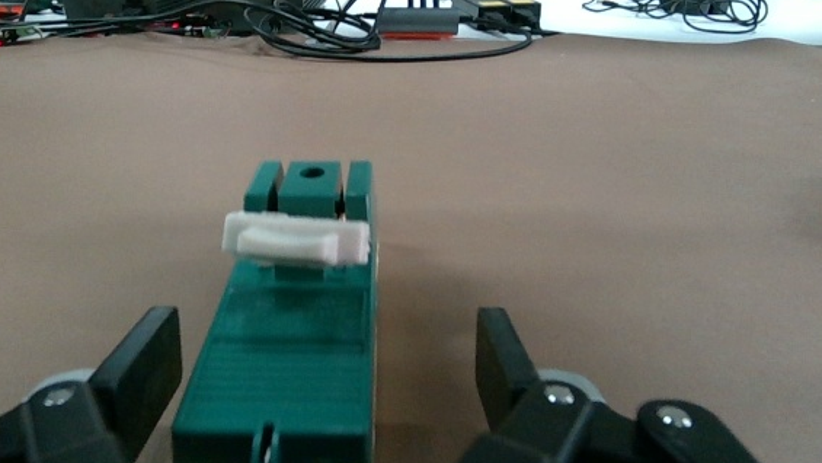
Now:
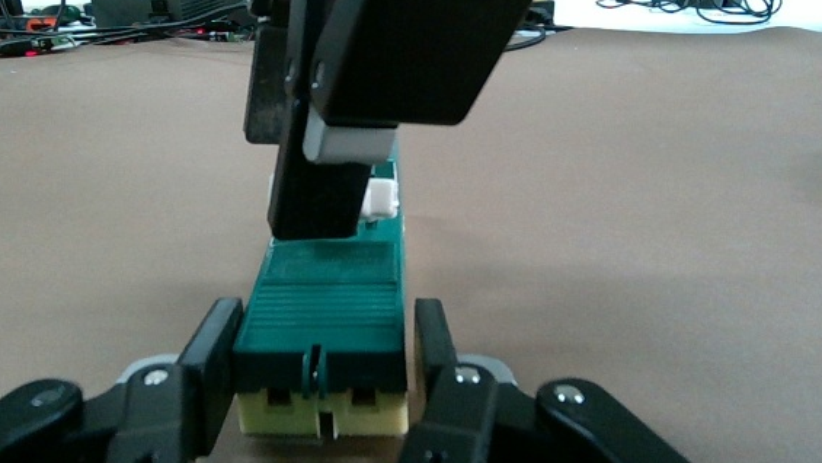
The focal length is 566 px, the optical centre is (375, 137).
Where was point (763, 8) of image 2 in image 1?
[748, 16]
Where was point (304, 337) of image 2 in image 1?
[256, 412]
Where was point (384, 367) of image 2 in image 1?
[346, 448]
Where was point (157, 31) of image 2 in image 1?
[130, 24]
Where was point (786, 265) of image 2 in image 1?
[783, 311]
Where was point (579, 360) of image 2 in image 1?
hidden
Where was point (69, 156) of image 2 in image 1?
[22, 164]
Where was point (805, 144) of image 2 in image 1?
[797, 169]
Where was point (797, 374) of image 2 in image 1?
[802, 448]
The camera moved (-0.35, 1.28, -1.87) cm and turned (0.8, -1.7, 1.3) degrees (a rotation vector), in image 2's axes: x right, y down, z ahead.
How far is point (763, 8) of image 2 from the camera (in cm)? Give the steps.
Match in image 1: (748, 16)
Lens distortion: small
Without the rotation = (748, 16) rotated by (-0.8, 1.7, -1.3) degrees = (769, 13)
Shift in x = 769 - 763 = 6 px, too small to triangulate
Estimated depth ≈ 77.6 cm
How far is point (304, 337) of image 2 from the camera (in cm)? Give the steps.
Match in image 1: (256, 412)
Lens distortion: small
Without the rotation = (256, 412) rotated by (-0.8, 1.7, -1.3) degrees = (279, 423)
Shift in y = 423 - 337 = 86 px
Pixels from centre = 423 - 137 = 286 px
Depth = (focal length * move down - pixels from centre * move ahead) / shift = (566 * 1.28 - 286 * (-1.87)) / 86 = (724.48 - (-534.82)) / 86 = 1259.3 / 86 = 14.6 cm
